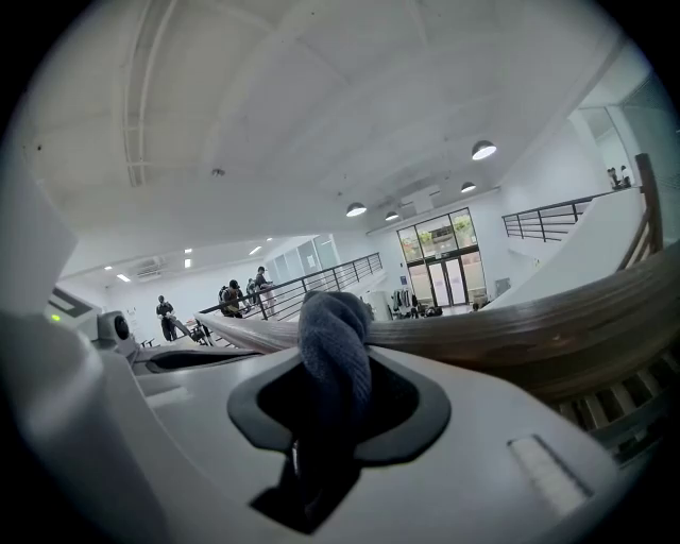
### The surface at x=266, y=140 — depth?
Around 214.9 centimeters

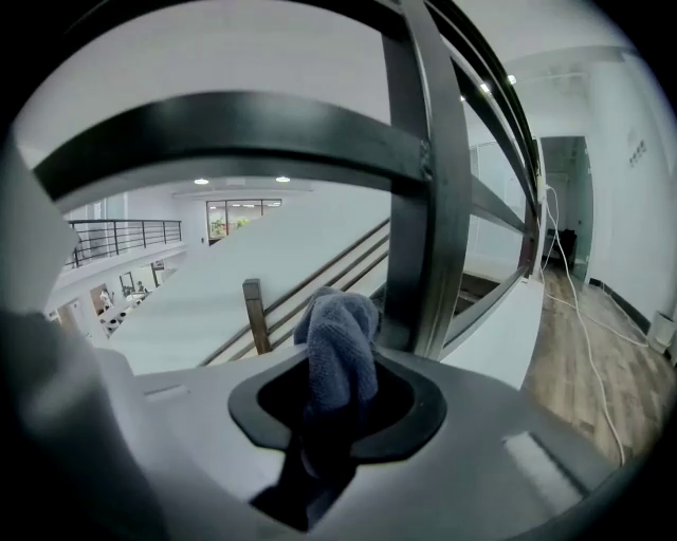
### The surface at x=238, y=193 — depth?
Around 537.6 centimeters

